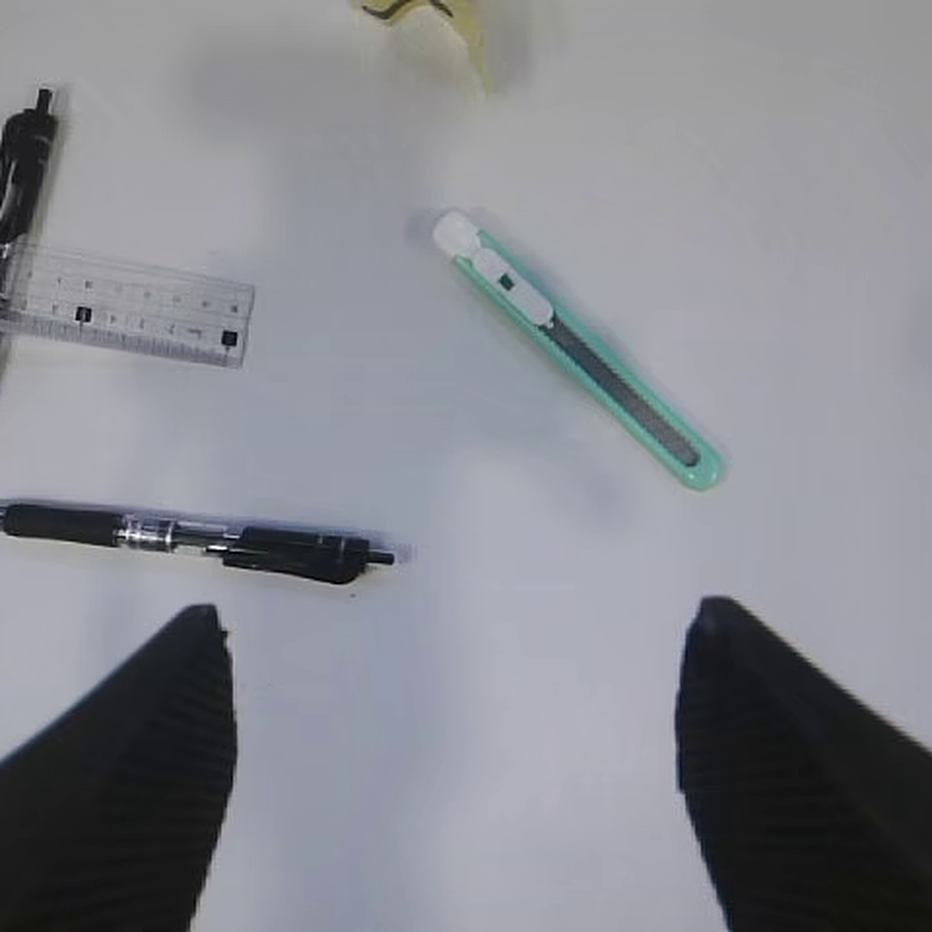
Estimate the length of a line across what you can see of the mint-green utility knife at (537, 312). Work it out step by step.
Real size ≈ 12.8 cm
Edges: (440, 219), (715, 482)
Size in the image = √((715 - 440)² + (482 - 219)²) = 381 px
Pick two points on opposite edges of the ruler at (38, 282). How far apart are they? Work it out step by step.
Real size ≈ 3.1 cm
Edges: (28, 334), (45, 249)
Size in the image = √((45 - 28)² + (334 - 249)²) = 87 px
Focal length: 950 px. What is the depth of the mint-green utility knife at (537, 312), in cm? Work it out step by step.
Depth = focal length · real size / size in the image = 950 · 12.8 / 381 = 31.9 cm
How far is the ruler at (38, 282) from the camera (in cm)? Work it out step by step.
Depth = focal length · real size / size in the image = 950 · 3.1 / 87 = 33.9 cm
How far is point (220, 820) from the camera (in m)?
0.115
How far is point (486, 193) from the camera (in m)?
0.336
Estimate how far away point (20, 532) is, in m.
0.325
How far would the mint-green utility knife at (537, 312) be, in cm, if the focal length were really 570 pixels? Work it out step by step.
Depth = focal length · real size / size in the image = 570 · 12.8 / 381 = 19.1 cm
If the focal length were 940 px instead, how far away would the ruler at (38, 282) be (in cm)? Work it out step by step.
Depth = focal length · real size / size in the image = 940 · 3.1 / 87 = 33.5 cm
